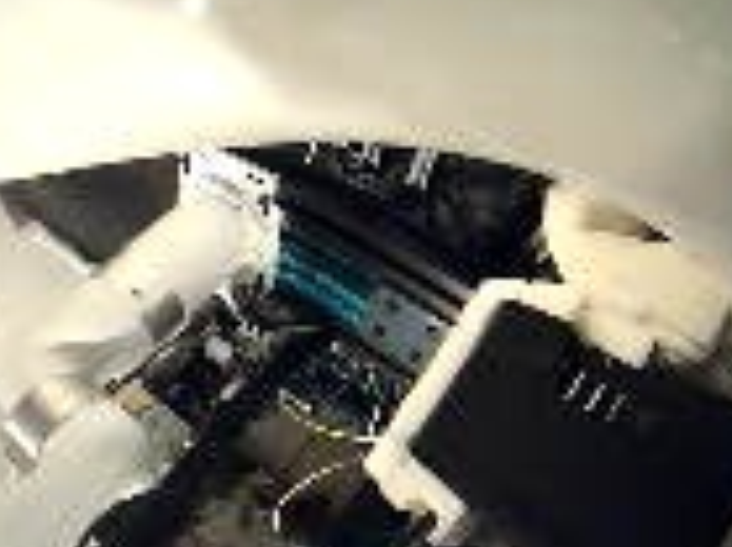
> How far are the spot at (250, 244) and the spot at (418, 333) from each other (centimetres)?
19.9 cm
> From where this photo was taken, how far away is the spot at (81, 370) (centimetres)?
26.1 cm
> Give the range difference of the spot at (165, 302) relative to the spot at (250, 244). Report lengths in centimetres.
-9.0 cm
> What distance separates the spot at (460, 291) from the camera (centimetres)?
34.9 cm
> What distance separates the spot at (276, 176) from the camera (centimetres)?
36.5 cm
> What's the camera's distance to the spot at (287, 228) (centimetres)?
40.0 cm
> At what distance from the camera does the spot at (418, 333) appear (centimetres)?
39.9 cm
